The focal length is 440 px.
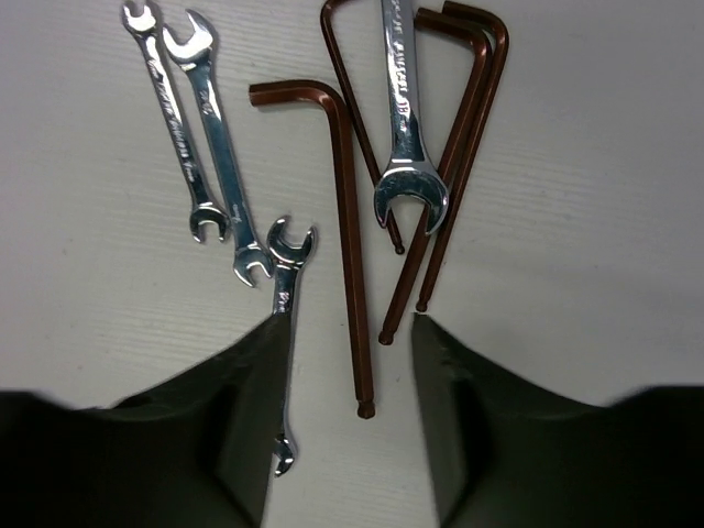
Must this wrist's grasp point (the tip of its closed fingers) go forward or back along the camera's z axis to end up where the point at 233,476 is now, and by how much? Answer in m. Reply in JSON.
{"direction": "back", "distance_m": 0.069}

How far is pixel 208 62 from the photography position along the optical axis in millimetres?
209

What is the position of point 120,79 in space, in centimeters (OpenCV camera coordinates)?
(-11.4, -9.2, 21.5)

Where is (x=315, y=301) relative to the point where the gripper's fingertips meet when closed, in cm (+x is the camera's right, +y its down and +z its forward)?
(-1.8, 0.0, 8.1)

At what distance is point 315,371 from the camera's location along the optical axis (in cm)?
23.8

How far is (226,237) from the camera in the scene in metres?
0.227

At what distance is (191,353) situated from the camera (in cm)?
24.2

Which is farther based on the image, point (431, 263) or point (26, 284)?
point (26, 284)

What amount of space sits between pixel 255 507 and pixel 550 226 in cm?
18.3

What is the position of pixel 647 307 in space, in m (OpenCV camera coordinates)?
(0.152, 0.023, 0.217)

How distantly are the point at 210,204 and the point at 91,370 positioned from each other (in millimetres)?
124

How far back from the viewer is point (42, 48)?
8.48 inches

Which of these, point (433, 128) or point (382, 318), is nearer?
point (433, 128)

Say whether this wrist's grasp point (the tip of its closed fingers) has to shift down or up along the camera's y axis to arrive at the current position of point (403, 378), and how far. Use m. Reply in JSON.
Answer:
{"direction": "down", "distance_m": 0.043}

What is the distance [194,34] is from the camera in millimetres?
208

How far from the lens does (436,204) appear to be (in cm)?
20.4

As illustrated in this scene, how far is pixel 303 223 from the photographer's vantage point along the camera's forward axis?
223 mm

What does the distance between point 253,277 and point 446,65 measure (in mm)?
142

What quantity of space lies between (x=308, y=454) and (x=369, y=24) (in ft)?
0.753

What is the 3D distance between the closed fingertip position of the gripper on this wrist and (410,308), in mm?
84

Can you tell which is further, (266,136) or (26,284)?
(26,284)

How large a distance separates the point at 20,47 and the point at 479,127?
231 millimetres

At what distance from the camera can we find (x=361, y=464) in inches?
9.74

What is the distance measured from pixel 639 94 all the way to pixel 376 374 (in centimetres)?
18.7

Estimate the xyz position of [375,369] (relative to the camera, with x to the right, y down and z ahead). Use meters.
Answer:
(0.015, 0.058, 0.235)
